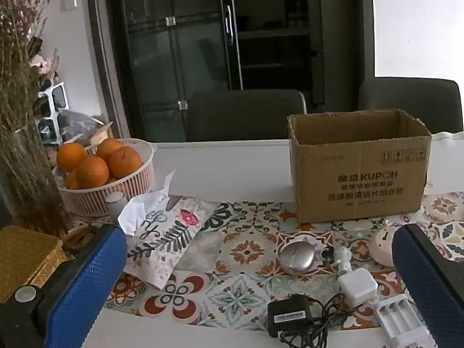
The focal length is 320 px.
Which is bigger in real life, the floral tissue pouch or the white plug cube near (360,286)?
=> The floral tissue pouch.
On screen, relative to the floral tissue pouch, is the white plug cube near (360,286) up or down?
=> Down.
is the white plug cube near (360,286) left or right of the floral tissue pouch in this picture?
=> Right.
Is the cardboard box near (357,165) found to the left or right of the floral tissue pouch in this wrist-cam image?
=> Right.
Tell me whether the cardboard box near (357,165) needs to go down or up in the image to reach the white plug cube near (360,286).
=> Down.
